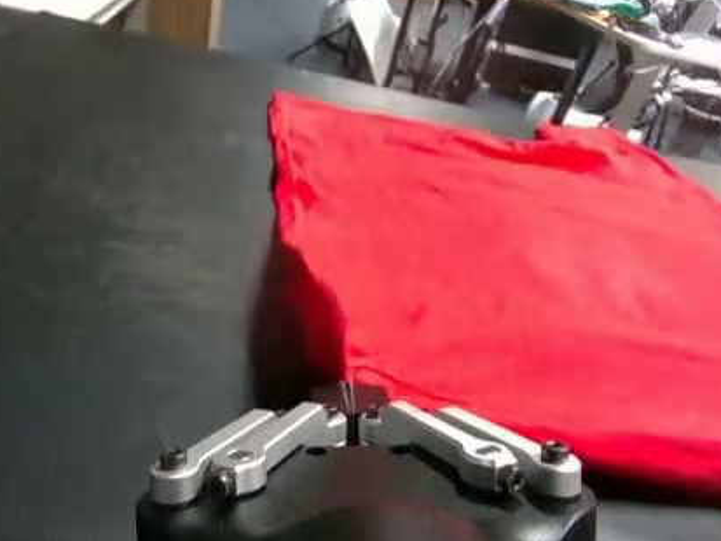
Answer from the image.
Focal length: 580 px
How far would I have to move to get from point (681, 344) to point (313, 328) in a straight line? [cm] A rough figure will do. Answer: 24 cm
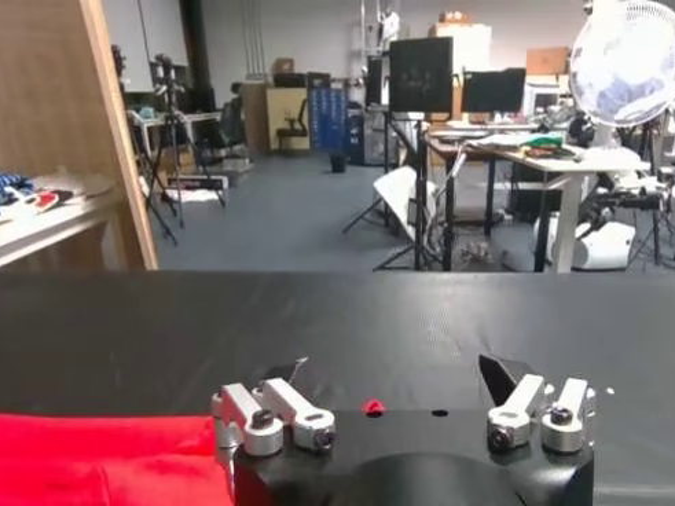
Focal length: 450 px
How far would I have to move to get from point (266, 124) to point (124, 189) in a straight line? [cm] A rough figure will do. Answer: 699 cm
